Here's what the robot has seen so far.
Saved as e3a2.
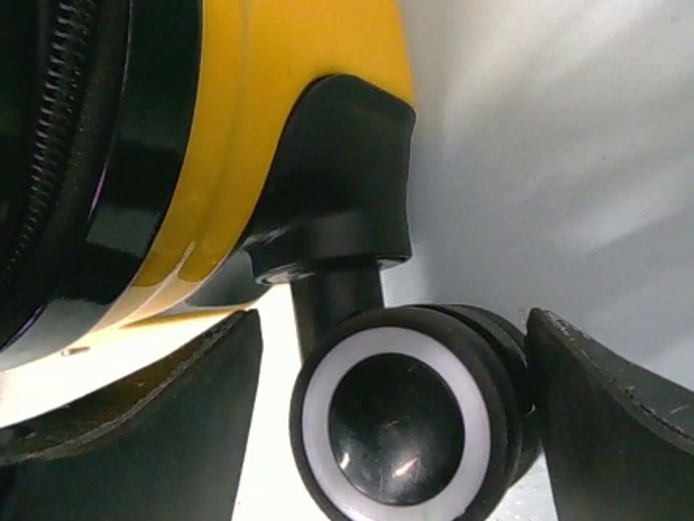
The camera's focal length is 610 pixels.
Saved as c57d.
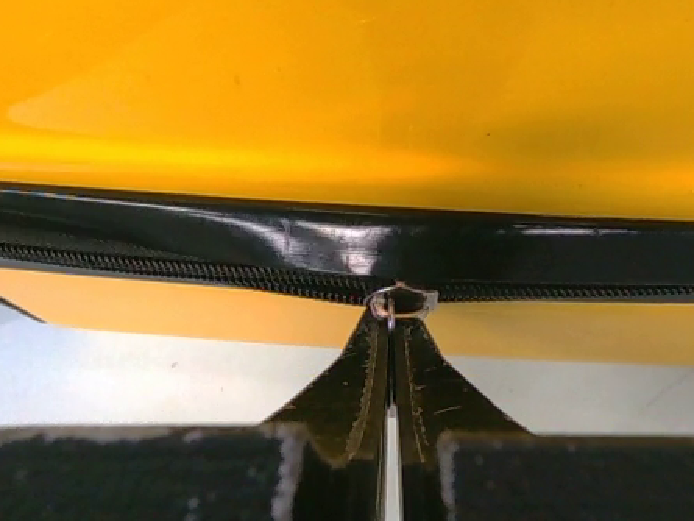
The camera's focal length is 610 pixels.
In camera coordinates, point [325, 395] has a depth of 9.3 centimeters.
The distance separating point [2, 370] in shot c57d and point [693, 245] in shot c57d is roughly 26.8 centimeters.
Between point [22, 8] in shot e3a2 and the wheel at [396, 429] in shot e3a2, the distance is 10.1 centimeters.
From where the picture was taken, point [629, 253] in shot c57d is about 12.2 centimeters away.
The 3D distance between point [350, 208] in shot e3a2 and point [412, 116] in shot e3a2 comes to 4.0 centimeters.
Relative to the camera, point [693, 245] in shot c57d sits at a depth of 12.0 centimeters.
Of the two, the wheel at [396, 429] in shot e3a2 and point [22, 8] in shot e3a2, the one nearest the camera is point [22, 8] in shot e3a2.
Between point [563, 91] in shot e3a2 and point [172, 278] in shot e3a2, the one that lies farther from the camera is point [563, 91] in shot e3a2.
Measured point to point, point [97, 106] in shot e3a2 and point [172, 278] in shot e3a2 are 4.4 centimeters apart.
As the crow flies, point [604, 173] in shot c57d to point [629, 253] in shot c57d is 1.7 centimeters.
